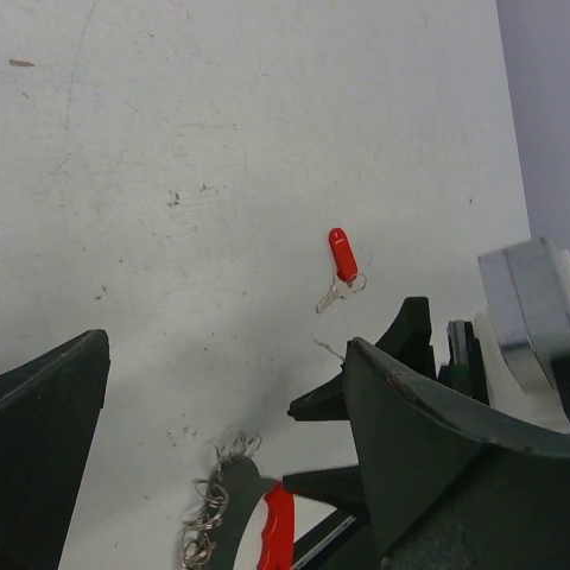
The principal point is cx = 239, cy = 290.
What is the 3D position of the red grip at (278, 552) relative to the camera, given as x, y, z in cm with axes x right, y down, z forward?
(2.8, 18.9, 33.4)
Output the position of the tiny red-headed key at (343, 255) relative to the camera: x, y, z in cm, axes x right, y down, z forward.
(9.0, -3.0, 40.5)
